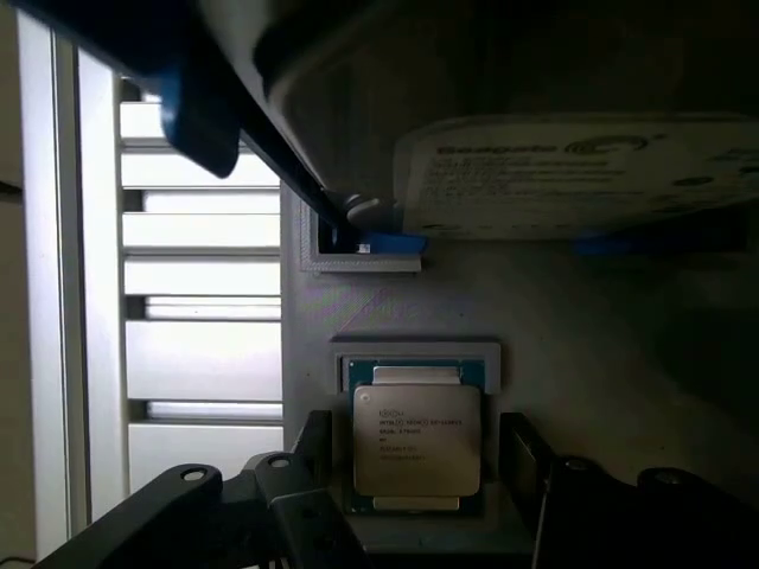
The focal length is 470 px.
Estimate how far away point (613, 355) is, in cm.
16.1
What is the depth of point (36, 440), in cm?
17.3
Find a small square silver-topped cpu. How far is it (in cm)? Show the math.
Pixel: (418, 433)
Opposite edges: (354, 440), (480, 440)
Size in the image = 480 - 354 = 126 px
Actual size: about 4.1 cm
Distance from the camera = focal length * actual size / size in the image = 470 * 4.1 / 126 = 15.3 cm
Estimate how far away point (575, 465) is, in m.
0.105
